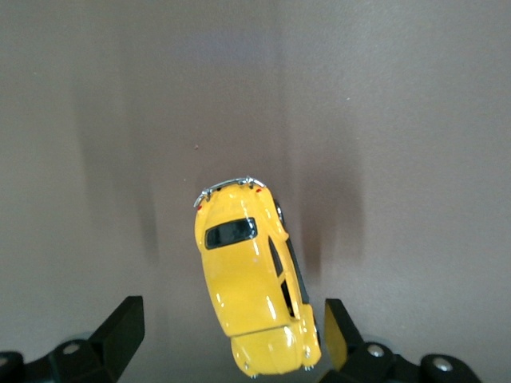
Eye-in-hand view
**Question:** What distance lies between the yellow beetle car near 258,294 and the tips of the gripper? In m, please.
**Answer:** ~0.024 metres

